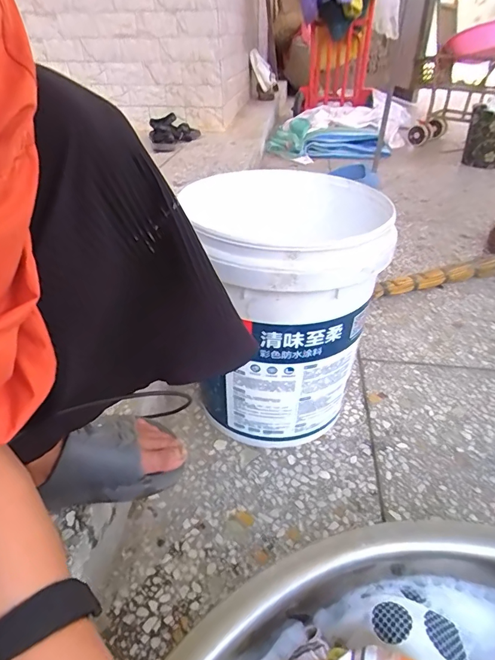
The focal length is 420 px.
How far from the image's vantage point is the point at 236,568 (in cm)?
53.1

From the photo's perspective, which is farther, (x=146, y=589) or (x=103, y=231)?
(x=146, y=589)

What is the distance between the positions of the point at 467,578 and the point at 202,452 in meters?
0.39

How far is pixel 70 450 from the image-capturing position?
453 millimetres

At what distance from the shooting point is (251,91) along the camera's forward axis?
2.25 metres

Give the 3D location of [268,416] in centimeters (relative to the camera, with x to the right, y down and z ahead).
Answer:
(3.2, 13.0, 63.1)

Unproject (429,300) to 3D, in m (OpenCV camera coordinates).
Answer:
(0.450, -0.073, 1.039)

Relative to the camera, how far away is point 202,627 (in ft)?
1.19

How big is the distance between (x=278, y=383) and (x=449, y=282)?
0.71 meters

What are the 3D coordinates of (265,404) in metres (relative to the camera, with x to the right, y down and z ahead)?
(0.026, 0.109, 0.616)

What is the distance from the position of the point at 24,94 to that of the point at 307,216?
0.54 metres

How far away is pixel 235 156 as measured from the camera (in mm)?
1656

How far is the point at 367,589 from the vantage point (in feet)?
1.32

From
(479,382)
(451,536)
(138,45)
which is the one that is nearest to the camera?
(451,536)

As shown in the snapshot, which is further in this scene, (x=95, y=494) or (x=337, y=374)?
(x=337, y=374)

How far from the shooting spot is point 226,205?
2.399ft

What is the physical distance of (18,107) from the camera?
18.3 cm

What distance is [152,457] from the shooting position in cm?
49.5

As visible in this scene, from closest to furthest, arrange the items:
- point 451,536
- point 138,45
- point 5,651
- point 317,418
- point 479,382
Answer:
point 5,651, point 451,536, point 317,418, point 479,382, point 138,45

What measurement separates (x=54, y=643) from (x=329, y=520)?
42.6cm

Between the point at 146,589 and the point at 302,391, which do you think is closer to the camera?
the point at 146,589

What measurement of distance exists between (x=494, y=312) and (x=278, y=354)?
0.72 metres

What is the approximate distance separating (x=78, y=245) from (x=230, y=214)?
19.50 inches
